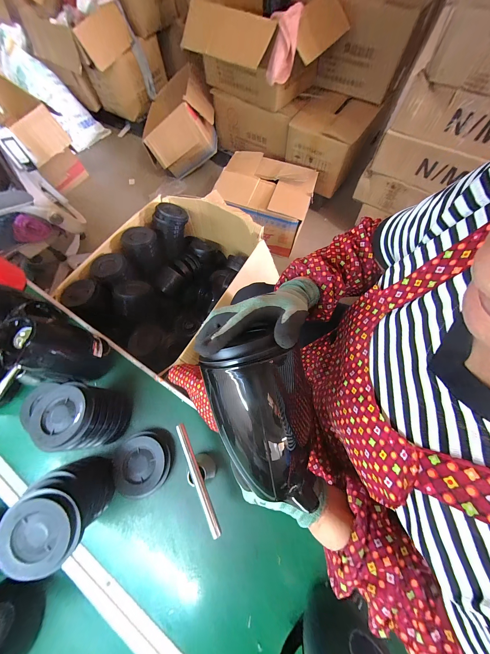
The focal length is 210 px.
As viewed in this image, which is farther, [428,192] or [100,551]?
[428,192]

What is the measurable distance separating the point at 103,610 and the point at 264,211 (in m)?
1.570

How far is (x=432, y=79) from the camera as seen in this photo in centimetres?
87.5

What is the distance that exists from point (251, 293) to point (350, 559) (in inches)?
18.79

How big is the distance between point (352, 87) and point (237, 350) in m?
2.161

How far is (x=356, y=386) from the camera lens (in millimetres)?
264

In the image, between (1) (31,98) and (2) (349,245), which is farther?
(1) (31,98)

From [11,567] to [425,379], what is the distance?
0.634 m

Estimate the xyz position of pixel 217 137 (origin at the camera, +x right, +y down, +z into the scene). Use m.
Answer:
(-0.229, -1.595, 1.798)

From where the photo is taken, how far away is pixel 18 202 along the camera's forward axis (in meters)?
0.924

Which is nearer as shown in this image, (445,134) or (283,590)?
(283,590)

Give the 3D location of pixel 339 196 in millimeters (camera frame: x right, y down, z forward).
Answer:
(717, -989, 1612)

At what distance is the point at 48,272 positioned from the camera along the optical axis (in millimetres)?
1777

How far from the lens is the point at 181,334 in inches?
32.70

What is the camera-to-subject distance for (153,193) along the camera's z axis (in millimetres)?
2106

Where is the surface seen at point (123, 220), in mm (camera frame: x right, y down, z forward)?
(-1252, -1092, 2189)

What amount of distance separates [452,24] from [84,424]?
5.428ft

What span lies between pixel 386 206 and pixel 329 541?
1.637 metres

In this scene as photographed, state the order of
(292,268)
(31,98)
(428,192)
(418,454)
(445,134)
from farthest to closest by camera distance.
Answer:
(31,98), (428,192), (445,134), (292,268), (418,454)

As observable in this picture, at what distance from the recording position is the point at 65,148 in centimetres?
176.4

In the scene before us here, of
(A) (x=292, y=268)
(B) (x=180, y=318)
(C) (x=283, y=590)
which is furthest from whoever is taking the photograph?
(B) (x=180, y=318)

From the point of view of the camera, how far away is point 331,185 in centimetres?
154.6

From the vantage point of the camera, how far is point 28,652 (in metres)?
0.376
